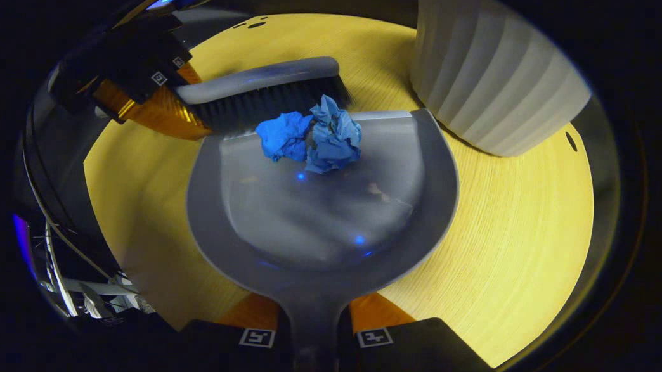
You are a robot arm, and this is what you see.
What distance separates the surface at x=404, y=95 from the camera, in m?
0.195
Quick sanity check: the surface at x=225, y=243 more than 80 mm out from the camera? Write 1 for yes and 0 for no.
1
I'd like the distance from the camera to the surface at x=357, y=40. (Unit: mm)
250
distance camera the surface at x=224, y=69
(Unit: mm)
245
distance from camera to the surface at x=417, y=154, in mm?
156
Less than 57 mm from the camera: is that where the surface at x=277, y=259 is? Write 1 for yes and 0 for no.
0
